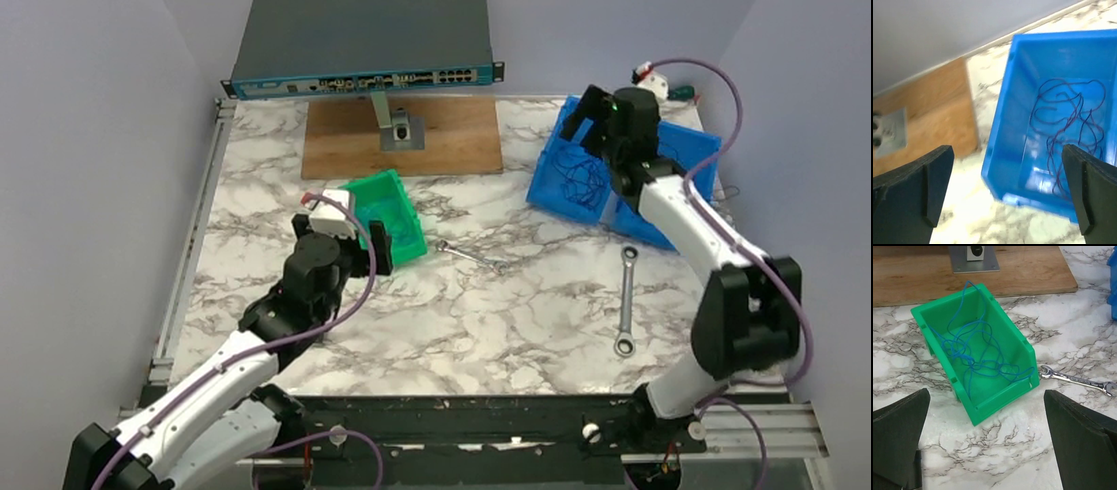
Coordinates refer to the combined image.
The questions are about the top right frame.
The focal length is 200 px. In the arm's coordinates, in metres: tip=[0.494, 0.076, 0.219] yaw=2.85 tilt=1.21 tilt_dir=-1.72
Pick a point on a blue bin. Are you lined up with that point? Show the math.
Blue bin: at (1009, 152)
Going straight down, the gripper lands at: (1054, 169)
Gap right in the picture ≈ -0.056 m
Gap up in the picture ≈ 0.023 m
Picture right, in the arm's axes = (cos(yaw), sin(yaw)) = (cos(2.85), sin(2.85)) = (-0.958, 0.287)
Picture up, in the arm's axes = (-sin(yaw), cos(yaw)) = (-0.287, -0.958)
Move = gap right * picture right + gap up * picture up = -0.056 * (-0.958, 0.287) + 0.023 * (-0.287, -0.958) = (0.047, -0.038) m
New position = tip + move = (0.494, 0.076) + (0.047, -0.038) = (0.541, 0.038) m
Distance to move = sqrt(0.047^2 + (-0.038)^2) = 0.060 m
Lined up (within 0.02 m)? 0.060 >= 0.02, so no
